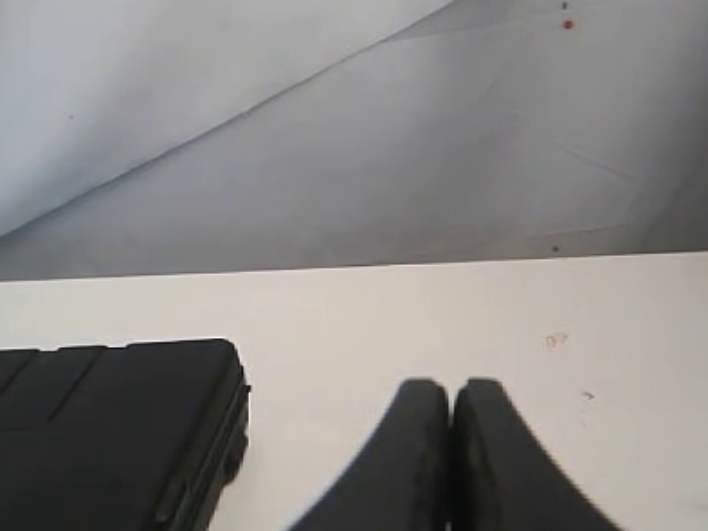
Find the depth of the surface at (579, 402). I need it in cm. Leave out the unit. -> 50.3
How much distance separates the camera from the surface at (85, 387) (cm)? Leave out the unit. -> 46.5
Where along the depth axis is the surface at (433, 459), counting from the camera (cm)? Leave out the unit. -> 9.3
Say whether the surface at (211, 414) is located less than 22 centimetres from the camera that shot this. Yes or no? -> No
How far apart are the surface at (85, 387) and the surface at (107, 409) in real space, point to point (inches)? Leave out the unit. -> 1.1
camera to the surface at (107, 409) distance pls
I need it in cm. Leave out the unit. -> 44.4
